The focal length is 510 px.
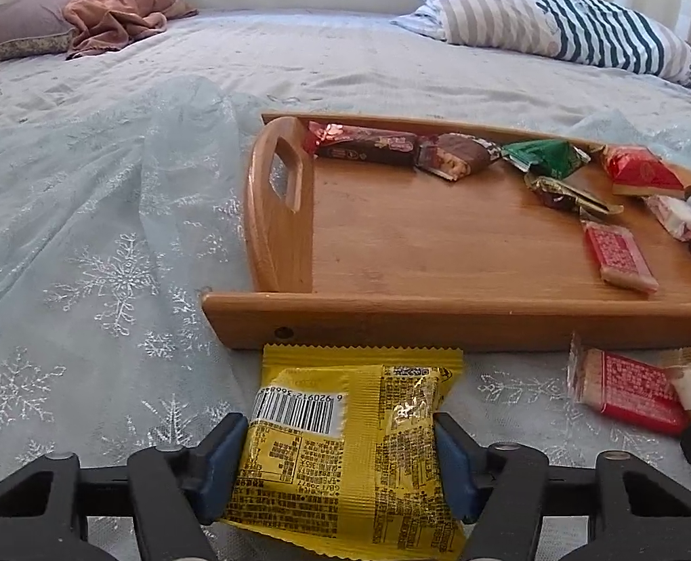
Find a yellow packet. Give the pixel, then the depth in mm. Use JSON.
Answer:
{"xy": [345, 451], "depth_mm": 136}

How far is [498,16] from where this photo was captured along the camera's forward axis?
3.568 feet

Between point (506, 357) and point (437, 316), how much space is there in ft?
0.13

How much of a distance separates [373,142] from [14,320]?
0.855 ft

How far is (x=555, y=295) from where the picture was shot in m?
0.24

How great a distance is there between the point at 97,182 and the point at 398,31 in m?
1.09

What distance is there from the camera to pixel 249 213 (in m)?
0.23

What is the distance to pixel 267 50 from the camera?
32.62 inches

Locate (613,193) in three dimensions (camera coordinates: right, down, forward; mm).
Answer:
(213, -71, 360)

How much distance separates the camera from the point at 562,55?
3.725 feet

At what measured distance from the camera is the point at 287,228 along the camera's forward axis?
24.8cm

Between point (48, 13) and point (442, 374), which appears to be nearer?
point (442, 374)

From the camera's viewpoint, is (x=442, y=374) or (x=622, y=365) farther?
(x=622, y=365)

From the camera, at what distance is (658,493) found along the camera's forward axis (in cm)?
7.6

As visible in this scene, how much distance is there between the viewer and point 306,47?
871 millimetres

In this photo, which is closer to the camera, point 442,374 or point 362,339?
point 442,374

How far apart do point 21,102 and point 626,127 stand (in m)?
0.75

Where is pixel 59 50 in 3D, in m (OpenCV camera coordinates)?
(-0.624, -0.513, 0.903)
